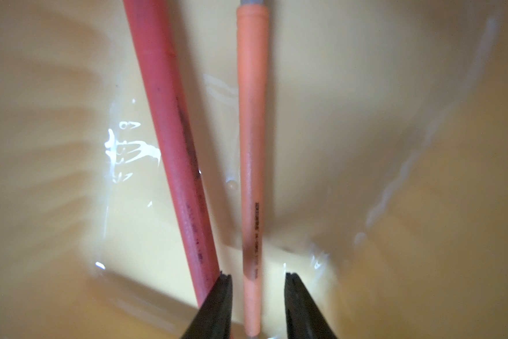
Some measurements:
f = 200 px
The straight-line distance between the gripper tips and the orange-sleeved hex key @ (252, 13) is 105 millimeters.
